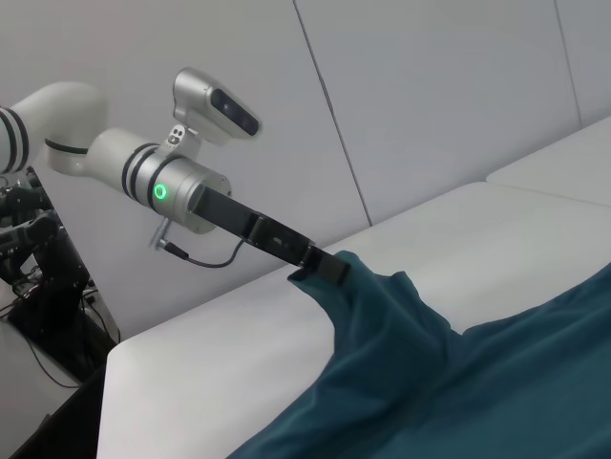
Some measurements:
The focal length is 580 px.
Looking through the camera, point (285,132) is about 32 in away.
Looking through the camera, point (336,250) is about 33 in away.
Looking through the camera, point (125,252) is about 32 in away.
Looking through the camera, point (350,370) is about 17 in away.
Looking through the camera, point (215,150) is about 31 in away.
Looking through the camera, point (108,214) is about 31 in away.
